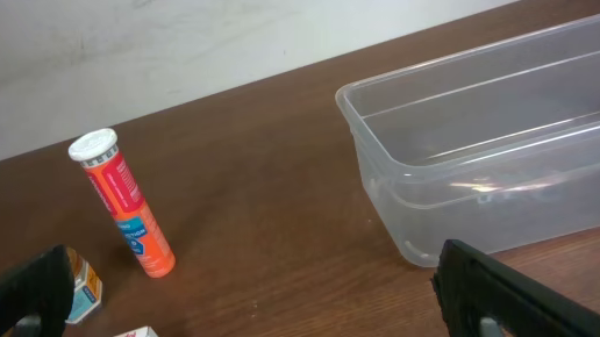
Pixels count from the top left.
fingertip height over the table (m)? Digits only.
0.171

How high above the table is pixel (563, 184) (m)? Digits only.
0.058

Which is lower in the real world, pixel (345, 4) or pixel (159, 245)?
pixel (159, 245)

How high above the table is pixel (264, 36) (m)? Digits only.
0.068

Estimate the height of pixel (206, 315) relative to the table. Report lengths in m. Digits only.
0.000

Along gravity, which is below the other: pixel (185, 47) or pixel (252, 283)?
pixel (252, 283)

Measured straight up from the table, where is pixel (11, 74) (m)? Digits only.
0.128

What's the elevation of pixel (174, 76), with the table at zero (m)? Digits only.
0.047

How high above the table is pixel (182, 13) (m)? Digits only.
0.139

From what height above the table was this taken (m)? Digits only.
0.246

